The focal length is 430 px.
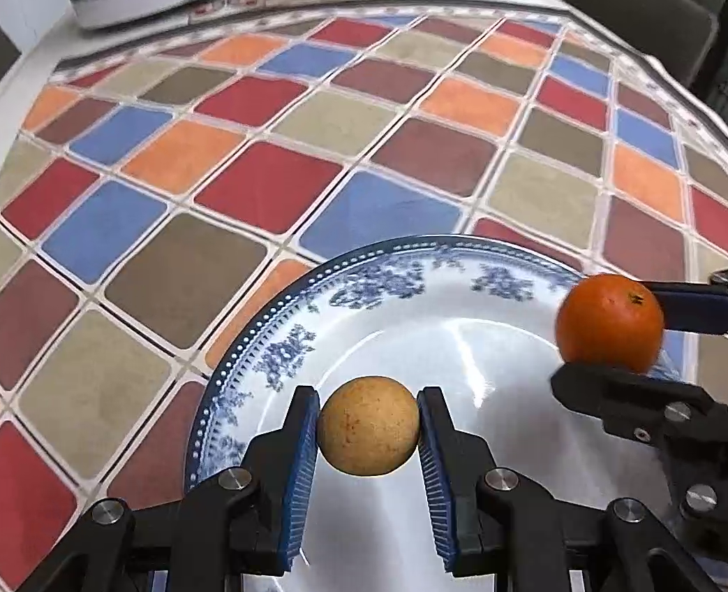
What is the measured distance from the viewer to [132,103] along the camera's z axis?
0.302 meters

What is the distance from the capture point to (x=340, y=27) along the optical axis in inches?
15.13

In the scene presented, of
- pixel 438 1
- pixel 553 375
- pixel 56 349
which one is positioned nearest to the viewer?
pixel 553 375

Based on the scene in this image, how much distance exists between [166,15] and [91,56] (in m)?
0.123

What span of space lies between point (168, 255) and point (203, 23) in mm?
363

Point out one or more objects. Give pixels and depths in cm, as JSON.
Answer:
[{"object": "chequered tablecloth", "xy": [247, 179], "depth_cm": 24.5}, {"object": "mandarin", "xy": [610, 321], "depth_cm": 11.6}, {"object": "blue-and-white plate", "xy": [483, 325], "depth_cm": 18.9}, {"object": "small tan round fruit", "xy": [368, 426], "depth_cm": 10.3}]

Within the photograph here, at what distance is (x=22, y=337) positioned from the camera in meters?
0.179

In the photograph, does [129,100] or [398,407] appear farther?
[129,100]

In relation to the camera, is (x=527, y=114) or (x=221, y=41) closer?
(x=527, y=114)

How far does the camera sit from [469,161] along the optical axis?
10.29 inches

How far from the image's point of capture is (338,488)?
0.150 metres

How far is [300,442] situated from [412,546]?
8.0 centimetres

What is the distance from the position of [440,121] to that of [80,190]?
10.19 inches

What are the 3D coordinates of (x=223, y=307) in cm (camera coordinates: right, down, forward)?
(-6.6, 0.6, 19.6)

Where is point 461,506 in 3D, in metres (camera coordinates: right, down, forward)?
(0.018, 0.040, 0.073)

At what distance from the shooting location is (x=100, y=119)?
0.951 ft

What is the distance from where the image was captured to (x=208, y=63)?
338mm

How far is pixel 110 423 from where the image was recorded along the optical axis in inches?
6.31
